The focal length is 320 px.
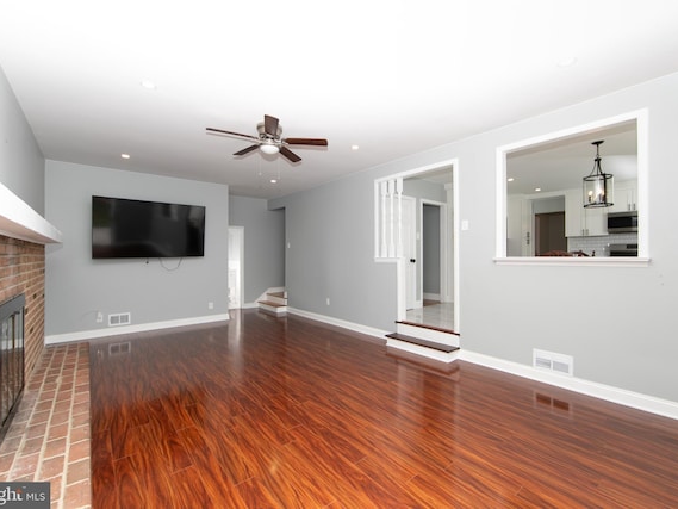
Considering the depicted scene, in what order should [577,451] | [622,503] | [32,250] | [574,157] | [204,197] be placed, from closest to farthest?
[622,503] < [577,451] < [32,250] < [574,157] < [204,197]

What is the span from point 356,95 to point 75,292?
16.5 feet

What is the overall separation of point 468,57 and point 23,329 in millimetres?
4334

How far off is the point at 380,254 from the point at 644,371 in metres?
3.30

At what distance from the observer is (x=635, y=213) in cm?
557

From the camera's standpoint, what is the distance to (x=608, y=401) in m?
2.68

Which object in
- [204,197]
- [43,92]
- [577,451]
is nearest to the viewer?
[577,451]

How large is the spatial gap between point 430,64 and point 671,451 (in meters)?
3.08

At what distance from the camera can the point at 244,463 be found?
1.96 meters

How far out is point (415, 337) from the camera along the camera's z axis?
14.3 ft

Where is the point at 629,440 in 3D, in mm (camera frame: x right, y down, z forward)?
(2005, 1279, 2117)

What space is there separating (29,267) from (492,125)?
5.13 m

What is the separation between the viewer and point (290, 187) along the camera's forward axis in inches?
254

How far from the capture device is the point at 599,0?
172 cm

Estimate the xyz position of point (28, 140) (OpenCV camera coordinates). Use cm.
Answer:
(-329, -121, 348)

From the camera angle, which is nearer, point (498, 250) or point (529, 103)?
point (529, 103)

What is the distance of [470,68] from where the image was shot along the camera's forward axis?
2352mm

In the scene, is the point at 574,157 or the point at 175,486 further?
the point at 574,157

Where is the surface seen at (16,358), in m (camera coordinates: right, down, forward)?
(-2.56, 0.82, 2.61)

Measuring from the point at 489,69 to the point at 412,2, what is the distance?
931 mm

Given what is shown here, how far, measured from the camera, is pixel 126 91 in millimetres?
2746

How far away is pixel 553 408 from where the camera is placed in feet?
8.48
